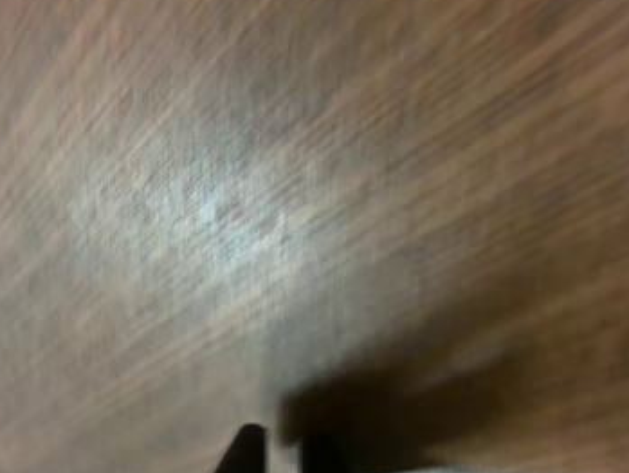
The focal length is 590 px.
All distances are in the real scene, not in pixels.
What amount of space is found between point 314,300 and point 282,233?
0.01 meters

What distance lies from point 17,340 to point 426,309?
88 mm

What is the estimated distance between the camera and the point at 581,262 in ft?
0.22

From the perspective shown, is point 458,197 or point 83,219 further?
point 83,219

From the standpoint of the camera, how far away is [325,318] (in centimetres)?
8.5

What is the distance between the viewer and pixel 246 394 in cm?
9.8

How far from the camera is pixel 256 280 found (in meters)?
0.09

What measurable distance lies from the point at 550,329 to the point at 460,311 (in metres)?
0.01

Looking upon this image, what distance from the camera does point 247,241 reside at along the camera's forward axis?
0.09 metres

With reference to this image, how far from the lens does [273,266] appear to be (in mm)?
86

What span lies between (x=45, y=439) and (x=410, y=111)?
11.1cm

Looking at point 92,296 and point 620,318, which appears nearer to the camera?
point 620,318

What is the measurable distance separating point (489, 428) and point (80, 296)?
73 mm

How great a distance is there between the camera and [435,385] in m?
0.08

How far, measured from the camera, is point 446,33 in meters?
0.07

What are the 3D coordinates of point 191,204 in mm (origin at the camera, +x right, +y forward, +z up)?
(-19, 88, 5)

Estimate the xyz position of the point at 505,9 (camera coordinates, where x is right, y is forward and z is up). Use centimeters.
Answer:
(2.0, 6.2, 2.4)

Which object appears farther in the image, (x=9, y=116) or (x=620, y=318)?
(x=9, y=116)

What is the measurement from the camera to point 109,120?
0.289ft

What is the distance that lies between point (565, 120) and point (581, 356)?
2.9 centimetres

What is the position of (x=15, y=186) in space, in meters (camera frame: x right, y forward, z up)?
(-0.054, 0.102, 0.009)
